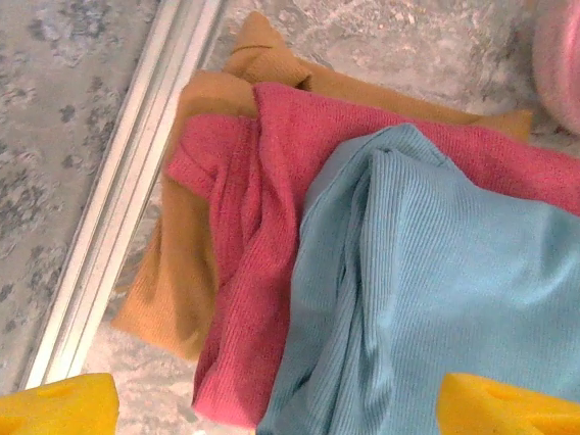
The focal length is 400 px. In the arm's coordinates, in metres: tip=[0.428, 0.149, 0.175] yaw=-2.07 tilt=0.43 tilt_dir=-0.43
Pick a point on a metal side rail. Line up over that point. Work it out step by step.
Metal side rail: pixel (134, 203)
Spot straight below the gripper: (283, 319)
Gap right in the image ≈ -0.102 m
Gap up in the image ≈ 0.061 m
Image right, in the arm's axes = (cos(yaw), sin(yaw)) = (cos(-2.07), sin(-2.07)) = (-0.479, -0.878)
Image up, in the arm's axes = (-sin(yaw), cos(yaw)) = (0.878, -0.479)
Move = gap right · image right + gap up · image up = -0.102 · (-0.479, -0.878) + 0.061 · (0.878, -0.479) = (0.102, 0.060) m
Goal = tip + move = (0.428, 0.149) + (0.102, 0.060) = (0.530, 0.209) m
Length of the move = √(0.102² + 0.060²) = 0.118 m
Lined up to begin with (within 0.02 m)? 0.118 ≥ 0.02, so no
